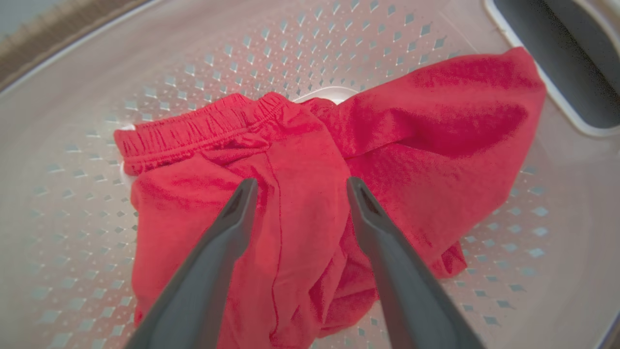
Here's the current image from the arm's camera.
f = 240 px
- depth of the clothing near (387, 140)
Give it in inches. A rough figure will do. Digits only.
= 6
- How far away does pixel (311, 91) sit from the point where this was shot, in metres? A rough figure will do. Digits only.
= 0.23
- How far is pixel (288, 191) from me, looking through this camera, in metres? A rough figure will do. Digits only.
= 0.14
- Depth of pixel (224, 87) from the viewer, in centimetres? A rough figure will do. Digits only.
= 17
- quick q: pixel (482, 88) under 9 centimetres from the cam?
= nope
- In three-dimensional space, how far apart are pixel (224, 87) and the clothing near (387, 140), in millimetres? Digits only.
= 119
